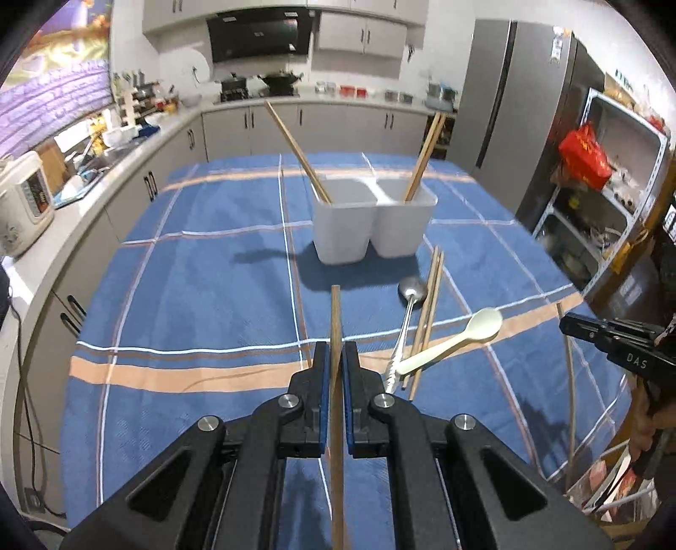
Query: Tell me the distance between the spot at pixel x=144, y=152 and the spot at pixel x=263, y=353. [centimetres] Leave out the unit.
Result: 112.0
Query: What's the depth to the spot at pixel x=144, y=152 (centimetres)? Leave out the unit.
Result: 78.6
Query: For the log: distance between the spot at pixel x=301, y=377 and the spot at pixel x=173, y=263 (centimetres)? Leave out the unit.
Result: 31.4
